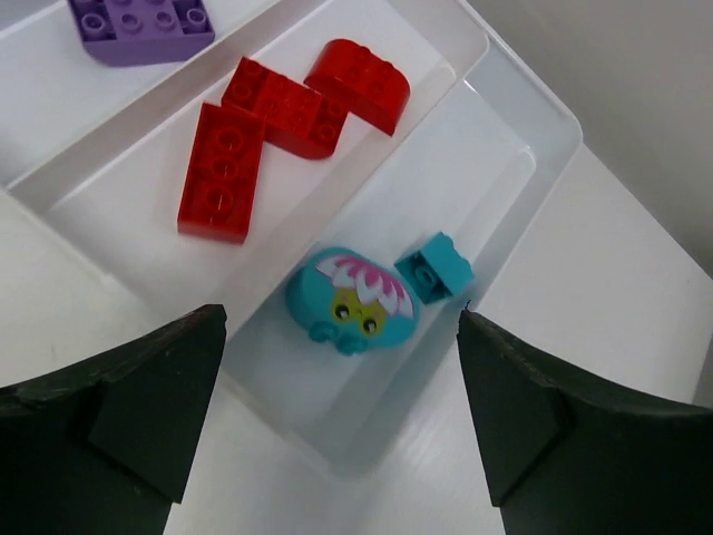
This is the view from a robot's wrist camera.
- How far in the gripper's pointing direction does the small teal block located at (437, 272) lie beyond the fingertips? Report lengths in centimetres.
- approx. 6.4 cm
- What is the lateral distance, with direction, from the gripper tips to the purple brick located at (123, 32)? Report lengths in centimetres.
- 10.9 cm left
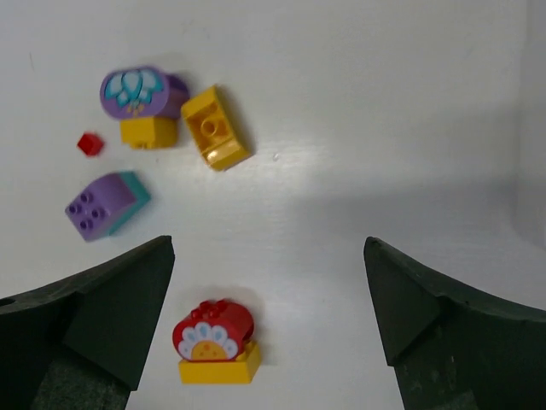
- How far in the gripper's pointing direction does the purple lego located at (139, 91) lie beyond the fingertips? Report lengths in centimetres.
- approx. 14.8 cm
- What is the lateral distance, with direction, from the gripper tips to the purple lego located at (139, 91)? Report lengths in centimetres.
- 10.4 cm left
